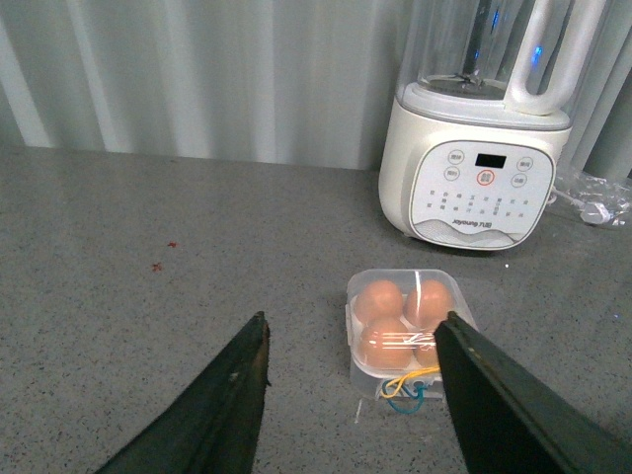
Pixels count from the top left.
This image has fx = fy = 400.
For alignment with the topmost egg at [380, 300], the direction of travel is right.
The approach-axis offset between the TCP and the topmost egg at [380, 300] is 20 cm.
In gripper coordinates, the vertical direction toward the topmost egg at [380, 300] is down.
